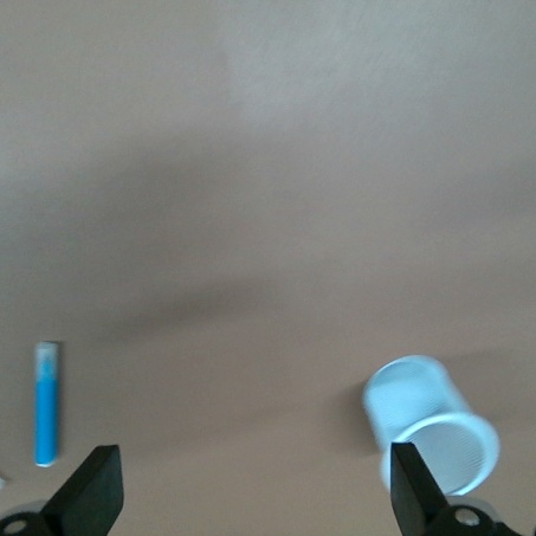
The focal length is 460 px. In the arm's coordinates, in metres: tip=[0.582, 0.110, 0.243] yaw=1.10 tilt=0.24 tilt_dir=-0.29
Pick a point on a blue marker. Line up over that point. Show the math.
Blue marker: at (45, 434)
Going straight down, the gripper lands at: (257, 256)
Gap right in the image ~ -0.208 m
Gap up in the image ~ -0.167 m
Image right, in the arm's axes = (cos(yaw), sin(yaw)) = (cos(1.10), sin(1.10)) = (0.454, 0.891)
Image up, in the arm's axes = (-sin(yaw), cos(yaw)) = (-0.891, 0.454)
Move = gap right * image right + gap up * image up = -0.208 * (0.454, 0.891) + (-0.167) * (-0.891, 0.454) = (0.054, -0.261) m
Target = tip + move = (0.582, 0.110) + (0.054, -0.261) = (0.636, -0.151) m
Length of the move = sqrt(0.054**2 + (-0.261)**2) = 0.267 m
Lined up before moving (within 0.02 m)? 0.267 >= 0.02, so no
